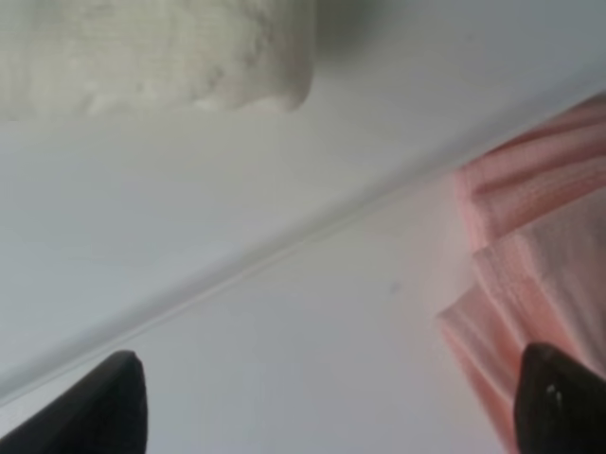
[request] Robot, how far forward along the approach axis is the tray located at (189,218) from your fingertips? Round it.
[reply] 8 centimetres
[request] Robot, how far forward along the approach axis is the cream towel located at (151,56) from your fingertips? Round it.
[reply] 2 centimetres
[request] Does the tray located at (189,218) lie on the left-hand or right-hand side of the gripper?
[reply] Left
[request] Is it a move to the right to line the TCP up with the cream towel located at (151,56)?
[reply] No
